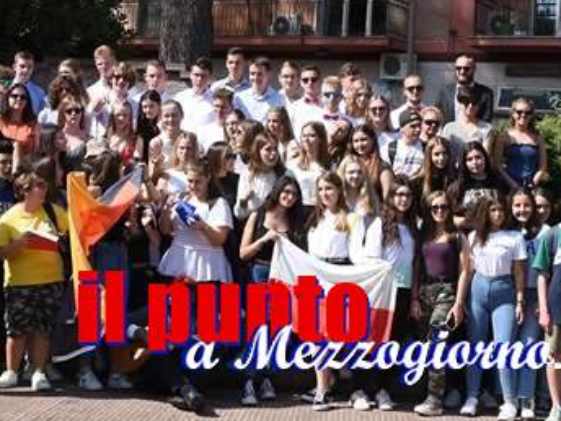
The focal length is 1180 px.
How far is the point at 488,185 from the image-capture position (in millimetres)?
10060

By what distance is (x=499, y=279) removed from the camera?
9061 mm

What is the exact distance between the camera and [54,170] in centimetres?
943

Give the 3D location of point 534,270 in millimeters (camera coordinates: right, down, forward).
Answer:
(1910, 442, 9031)

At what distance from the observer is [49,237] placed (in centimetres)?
899

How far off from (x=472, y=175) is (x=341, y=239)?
1.35 metres

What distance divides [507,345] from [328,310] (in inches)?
54.5

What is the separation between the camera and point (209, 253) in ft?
30.6

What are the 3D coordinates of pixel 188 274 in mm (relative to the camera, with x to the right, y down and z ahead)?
(-720, 497, 9255)

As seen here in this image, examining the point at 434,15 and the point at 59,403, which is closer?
the point at 59,403

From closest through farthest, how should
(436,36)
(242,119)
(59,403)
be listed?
(59,403) < (242,119) < (436,36)

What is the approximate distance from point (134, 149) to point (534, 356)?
3.66 m

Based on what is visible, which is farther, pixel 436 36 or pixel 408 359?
pixel 436 36

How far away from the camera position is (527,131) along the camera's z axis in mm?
10452

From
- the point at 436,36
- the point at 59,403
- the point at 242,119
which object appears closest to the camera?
the point at 59,403

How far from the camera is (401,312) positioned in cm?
938

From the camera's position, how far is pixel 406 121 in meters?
10.7

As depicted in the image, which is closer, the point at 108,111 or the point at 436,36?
the point at 108,111

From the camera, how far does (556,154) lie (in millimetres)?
14817

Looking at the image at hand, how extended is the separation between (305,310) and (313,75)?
300 cm

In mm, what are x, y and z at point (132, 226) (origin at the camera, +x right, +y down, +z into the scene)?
(-1165, 118, 9326)

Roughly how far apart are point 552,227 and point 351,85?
278cm

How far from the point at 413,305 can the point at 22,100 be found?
12.4 feet
